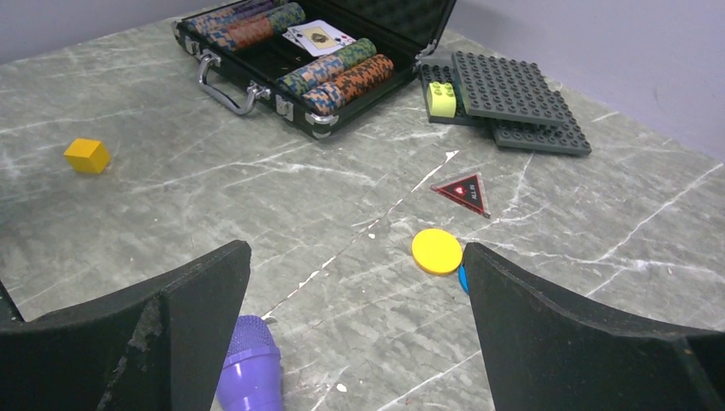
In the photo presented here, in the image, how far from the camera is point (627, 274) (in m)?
0.376

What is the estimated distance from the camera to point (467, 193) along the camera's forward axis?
1.368 feet

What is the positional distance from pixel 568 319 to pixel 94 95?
1.857 ft

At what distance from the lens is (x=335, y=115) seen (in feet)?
1.406

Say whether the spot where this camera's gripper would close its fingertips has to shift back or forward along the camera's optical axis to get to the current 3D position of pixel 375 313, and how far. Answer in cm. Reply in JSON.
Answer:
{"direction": "forward", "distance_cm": 17.1}

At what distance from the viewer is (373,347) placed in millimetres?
302

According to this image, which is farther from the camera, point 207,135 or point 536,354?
point 207,135

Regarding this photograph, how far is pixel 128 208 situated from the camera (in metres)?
0.359

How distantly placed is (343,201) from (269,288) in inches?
4.70

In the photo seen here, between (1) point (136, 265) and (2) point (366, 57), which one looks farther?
(2) point (366, 57)

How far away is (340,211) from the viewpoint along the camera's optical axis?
0.385 meters

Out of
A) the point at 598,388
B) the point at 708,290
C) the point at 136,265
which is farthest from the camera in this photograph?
the point at 708,290

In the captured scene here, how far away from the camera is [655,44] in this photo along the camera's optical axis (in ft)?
1.651

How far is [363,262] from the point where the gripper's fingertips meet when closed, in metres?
0.205

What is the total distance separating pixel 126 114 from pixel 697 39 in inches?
28.46

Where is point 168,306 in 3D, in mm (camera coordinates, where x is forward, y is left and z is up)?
(91, 49, -25)

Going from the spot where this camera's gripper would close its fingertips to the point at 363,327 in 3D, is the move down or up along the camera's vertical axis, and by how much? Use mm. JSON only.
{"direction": "down", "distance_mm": 85}

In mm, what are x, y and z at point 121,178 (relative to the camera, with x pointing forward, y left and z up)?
(382, 257, 26)

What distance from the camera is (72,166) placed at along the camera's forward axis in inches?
14.71

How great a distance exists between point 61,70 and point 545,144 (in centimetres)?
63.3

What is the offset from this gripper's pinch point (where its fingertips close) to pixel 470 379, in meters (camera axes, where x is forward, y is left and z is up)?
(0.145, -0.087, -0.121)

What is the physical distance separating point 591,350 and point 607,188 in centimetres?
46.9

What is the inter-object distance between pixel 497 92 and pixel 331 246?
0.289 meters

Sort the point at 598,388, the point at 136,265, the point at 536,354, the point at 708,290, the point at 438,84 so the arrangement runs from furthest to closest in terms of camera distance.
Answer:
the point at 438,84, the point at 708,290, the point at 136,265, the point at 536,354, the point at 598,388

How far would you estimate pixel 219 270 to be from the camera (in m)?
0.121

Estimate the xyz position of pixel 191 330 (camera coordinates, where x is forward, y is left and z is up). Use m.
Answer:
(0.102, 0.049, -0.035)

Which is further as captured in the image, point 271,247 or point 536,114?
point 536,114
